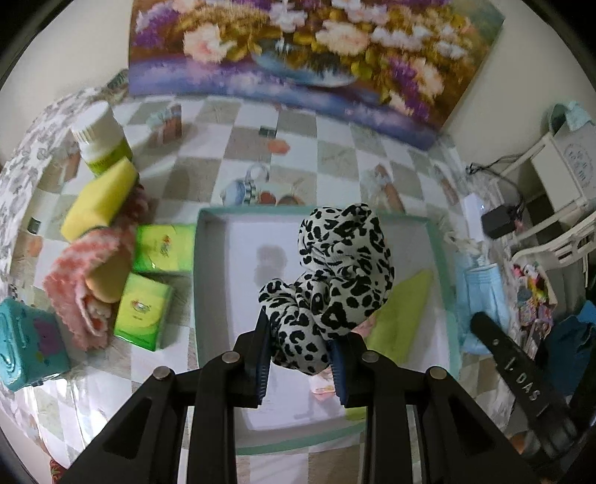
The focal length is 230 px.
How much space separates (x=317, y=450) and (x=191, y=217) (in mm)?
287

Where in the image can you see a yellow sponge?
(98,200)

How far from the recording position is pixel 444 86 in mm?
255

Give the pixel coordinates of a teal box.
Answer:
(29, 342)

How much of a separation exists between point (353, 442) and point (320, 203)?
286 millimetres

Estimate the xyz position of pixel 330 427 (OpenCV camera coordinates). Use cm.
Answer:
(3.4, 17.4, 18.2)

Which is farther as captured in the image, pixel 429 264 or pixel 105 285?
pixel 429 264

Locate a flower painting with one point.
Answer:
(298, 55)

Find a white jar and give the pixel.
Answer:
(101, 138)

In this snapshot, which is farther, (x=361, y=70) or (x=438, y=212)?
(x=438, y=212)

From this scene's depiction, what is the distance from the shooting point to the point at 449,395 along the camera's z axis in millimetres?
52

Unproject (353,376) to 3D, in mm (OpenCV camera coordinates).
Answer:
(20, 43, 72)

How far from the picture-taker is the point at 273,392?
0.190 meters

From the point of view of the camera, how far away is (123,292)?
166 mm

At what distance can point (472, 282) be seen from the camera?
0.147m

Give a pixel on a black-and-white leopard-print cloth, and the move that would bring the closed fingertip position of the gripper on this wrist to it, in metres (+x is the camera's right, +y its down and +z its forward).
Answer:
(342, 261), offset (0.021, -0.032, -0.027)

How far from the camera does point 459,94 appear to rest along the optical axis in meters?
0.259

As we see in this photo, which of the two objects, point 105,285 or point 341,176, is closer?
point 105,285

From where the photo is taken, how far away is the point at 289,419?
185 mm

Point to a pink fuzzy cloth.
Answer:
(68, 281)

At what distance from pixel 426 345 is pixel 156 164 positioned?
418 millimetres

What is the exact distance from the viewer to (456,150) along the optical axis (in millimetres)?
403

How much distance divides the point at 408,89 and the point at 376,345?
39.5cm
